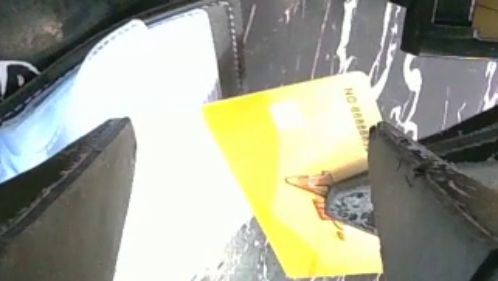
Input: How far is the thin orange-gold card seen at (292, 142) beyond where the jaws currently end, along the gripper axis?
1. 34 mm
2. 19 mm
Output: 2.
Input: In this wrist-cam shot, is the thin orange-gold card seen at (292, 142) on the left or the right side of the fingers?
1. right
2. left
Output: 1.
